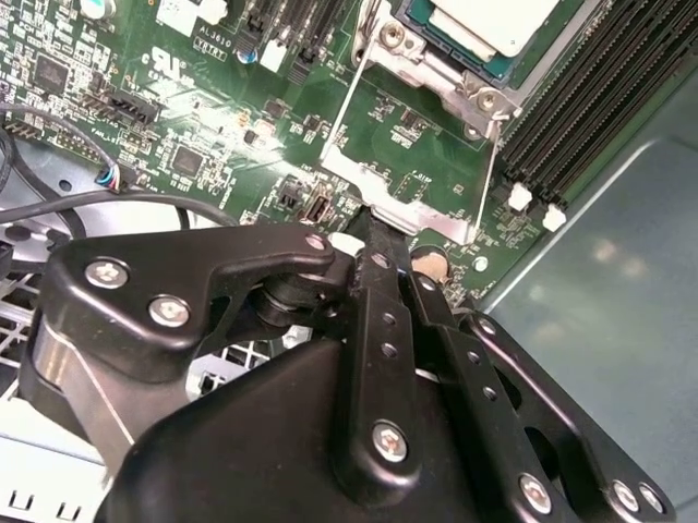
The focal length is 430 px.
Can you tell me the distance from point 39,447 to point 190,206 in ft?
0.36

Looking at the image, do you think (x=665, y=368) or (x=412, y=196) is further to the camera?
(x=412, y=196)

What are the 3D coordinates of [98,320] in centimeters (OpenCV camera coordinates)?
(-3.7, 0.9, 6.4)

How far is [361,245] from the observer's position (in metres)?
0.15

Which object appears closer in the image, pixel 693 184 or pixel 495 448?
pixel 495 448

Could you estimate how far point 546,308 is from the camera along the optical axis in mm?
193

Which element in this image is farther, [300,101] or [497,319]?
[497,319]

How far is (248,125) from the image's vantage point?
180 millimetres

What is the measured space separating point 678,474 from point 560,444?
56 millimetres

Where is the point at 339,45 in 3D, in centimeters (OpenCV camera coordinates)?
(-0.3, -8.2, 16.4)

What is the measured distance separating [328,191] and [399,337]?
11.8cm

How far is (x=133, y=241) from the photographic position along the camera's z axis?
0.08 m

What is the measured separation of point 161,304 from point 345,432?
1.39 inches

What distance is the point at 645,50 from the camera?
0.17 m

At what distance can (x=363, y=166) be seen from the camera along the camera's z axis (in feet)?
0.63

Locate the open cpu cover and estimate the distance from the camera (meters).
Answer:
(406,185), 0.196 meters

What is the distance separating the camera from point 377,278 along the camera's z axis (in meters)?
0.12

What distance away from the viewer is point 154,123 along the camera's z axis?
7.02 inches
